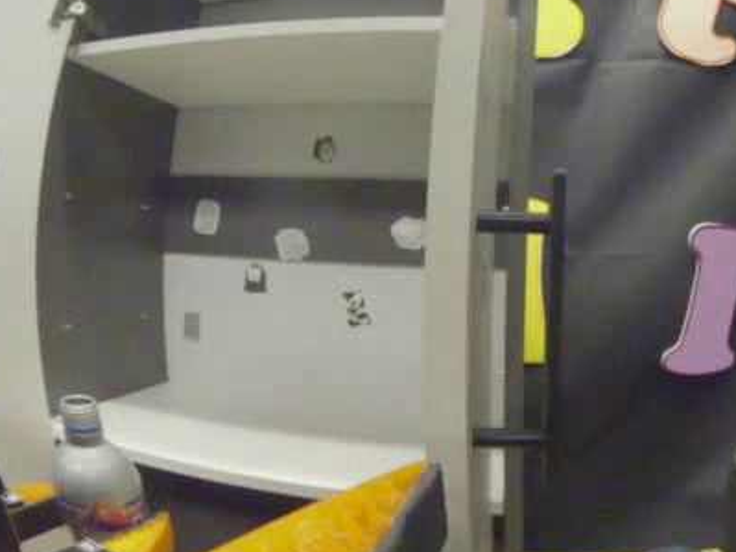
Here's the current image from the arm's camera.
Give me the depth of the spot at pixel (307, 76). 0.615 meters.
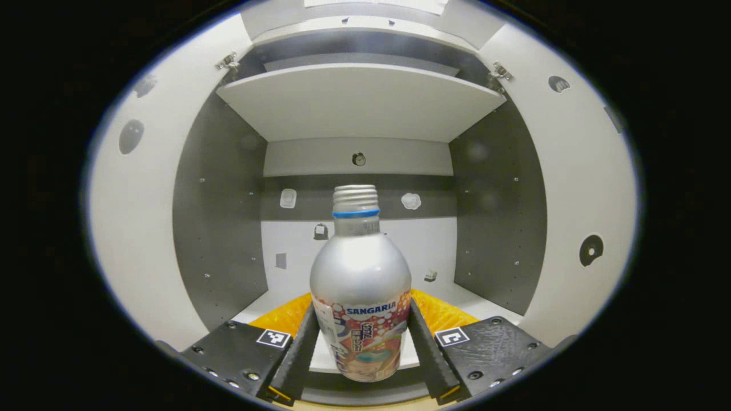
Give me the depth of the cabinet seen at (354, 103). 0.266 meters.
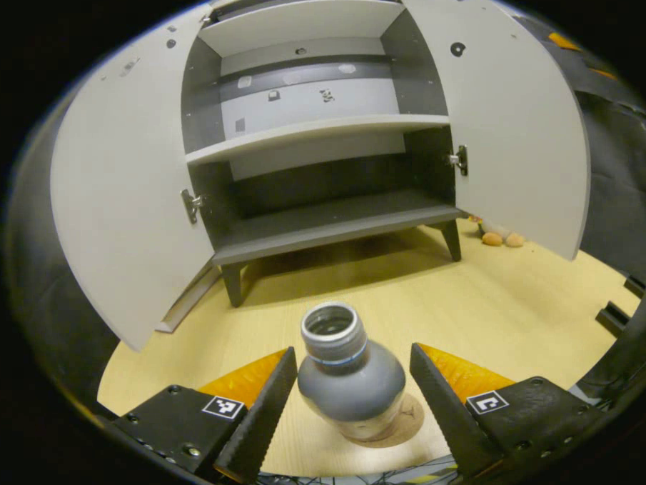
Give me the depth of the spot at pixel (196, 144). 0.362 meters.
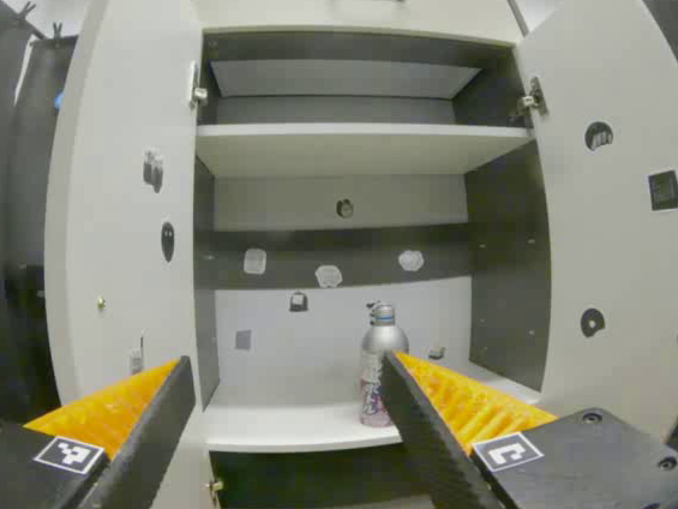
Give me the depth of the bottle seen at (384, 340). 0.459 meters.
